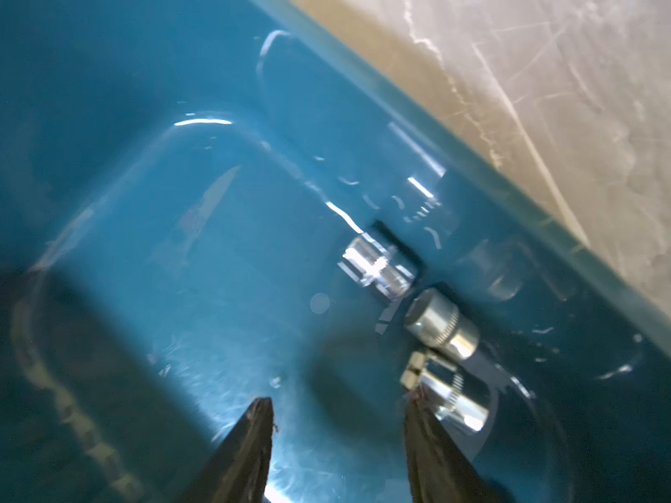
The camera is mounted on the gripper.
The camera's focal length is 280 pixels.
- i need the depth for the point at [116, 281]
Report lengths in mm.
- The point at [116, 281] sits 124 mm from the camera.
- i need the depth for the point at [560, 59]
Report lengths in mm.
- The point at [560, 59] sits 134 mm from the camera.
- i need the depth for the point at [157, 60]
Report lengths in mm.
- The point at [157, 60] sits 103 mm from the camera.
- i need the depth for the point at [224, 414]
Report lengths in mm.
- The point at [224, 414] sits 118 mm from the camera.
- i need the depth for the point at [539, 140]
Report lengths in mm.
- The point at [539, 140] sits 129 mm from the camera.
